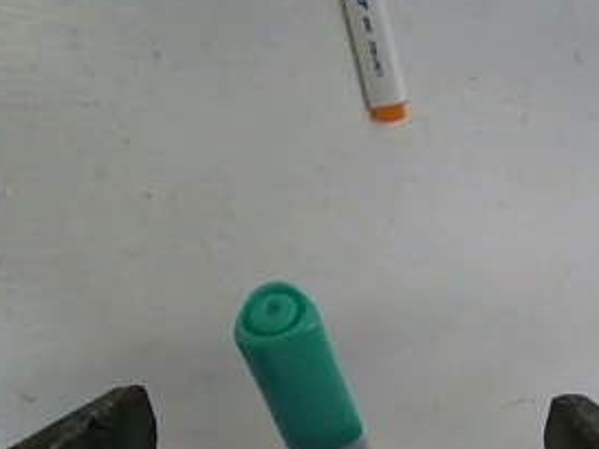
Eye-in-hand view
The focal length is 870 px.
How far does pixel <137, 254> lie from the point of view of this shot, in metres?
About 0.25 metres.
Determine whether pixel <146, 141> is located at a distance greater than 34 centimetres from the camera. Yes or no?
No.
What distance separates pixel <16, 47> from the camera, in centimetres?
About 22 centimetres.
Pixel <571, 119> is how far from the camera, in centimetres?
About 39 centimetres.
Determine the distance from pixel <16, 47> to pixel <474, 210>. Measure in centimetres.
About 20 centimetres.
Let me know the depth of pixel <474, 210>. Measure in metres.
About 0.35 metres.
